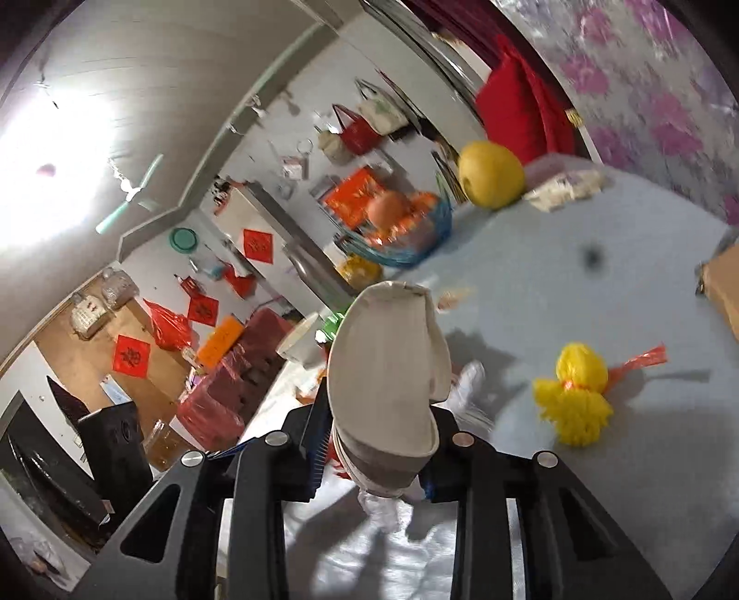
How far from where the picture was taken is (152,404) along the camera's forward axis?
175.2 centimetres

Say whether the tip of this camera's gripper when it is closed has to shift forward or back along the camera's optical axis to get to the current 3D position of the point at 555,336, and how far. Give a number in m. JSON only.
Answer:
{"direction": "forward", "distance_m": 0.060}

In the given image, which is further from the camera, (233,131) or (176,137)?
(233,131)

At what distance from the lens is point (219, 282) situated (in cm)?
290.0

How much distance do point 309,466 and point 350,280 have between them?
23.06 inches

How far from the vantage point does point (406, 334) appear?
0.10 metres

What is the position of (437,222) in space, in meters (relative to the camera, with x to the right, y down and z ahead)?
(0.125, -0.175, 0.513)

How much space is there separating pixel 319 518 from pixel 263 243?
2.70 m

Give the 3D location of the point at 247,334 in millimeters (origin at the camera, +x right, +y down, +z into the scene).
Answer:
(-855, 142, 1832)

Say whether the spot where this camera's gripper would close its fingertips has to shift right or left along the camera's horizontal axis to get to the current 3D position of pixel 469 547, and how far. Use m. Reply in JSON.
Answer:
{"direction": "right", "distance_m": 0.021}

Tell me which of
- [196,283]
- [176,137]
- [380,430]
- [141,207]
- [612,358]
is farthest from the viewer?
[196,283]

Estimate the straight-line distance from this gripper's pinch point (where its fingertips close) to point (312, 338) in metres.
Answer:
0.42

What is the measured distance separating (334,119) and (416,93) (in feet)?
2.58

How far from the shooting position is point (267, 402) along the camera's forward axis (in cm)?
54.5

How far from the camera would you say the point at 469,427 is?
0.18m

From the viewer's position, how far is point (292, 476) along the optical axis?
7.0 centimetres

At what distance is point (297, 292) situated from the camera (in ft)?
9.27

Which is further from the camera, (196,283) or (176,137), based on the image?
(196,283)

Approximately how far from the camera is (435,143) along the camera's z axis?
81.46 inches

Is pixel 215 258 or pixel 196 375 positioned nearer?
pixel 196 375

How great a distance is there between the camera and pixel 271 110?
2122mm

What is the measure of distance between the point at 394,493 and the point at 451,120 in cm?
243.9

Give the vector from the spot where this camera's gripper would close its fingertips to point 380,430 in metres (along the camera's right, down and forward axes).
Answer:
(0.002, -0.002, -0.049)

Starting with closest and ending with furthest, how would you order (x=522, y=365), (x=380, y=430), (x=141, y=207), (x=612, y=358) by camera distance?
(x=380, y=430) → (x=612, y=358) → (x=522, y=365) → (x=141, y=207)

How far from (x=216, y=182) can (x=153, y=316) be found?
1477mm

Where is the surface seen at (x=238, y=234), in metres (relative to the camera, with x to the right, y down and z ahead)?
(-1.337, -0.800, 2.559)

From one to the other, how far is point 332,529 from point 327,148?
265.1 centimetres
